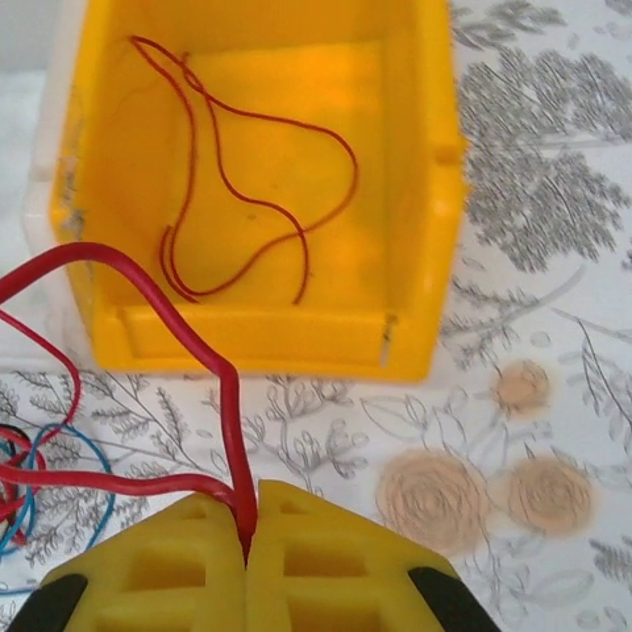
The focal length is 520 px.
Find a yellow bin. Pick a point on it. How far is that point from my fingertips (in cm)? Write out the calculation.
Where the fingertips would meet: pixel (247, 511), depth: about 9.3 cm
Yellow bin: pixel (421, 198), depth: about 14.8 cm
Ahead = object depth - fingertip depth = 14.8 - 9.3 = 5.5 cm
Right of the fingertips: about 5.1 cm
Down from the fingertips: about -7.0 cm
Total distance = sqrt(ahead^2 + right^2 + down^2) = sqrt(5.5^2 + 5.1^2 + (-7.0)^2) = 10.3 cm
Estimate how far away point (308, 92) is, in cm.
24.4
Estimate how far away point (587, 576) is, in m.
0.174
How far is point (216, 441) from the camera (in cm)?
21.0
